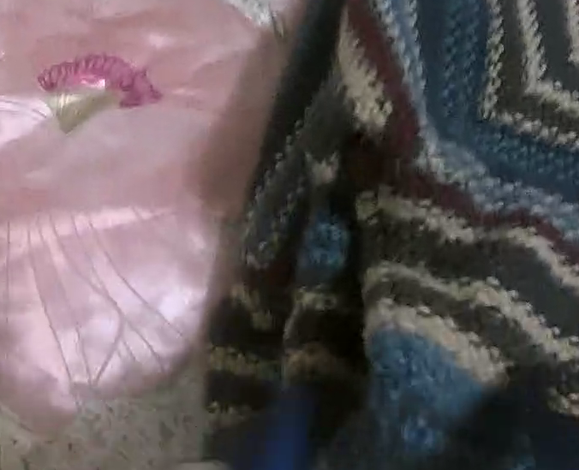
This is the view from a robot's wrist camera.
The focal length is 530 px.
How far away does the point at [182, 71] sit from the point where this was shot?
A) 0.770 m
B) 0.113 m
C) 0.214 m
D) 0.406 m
C
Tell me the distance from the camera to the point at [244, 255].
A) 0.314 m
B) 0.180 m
B
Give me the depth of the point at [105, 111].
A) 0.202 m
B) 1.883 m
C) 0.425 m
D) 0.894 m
A
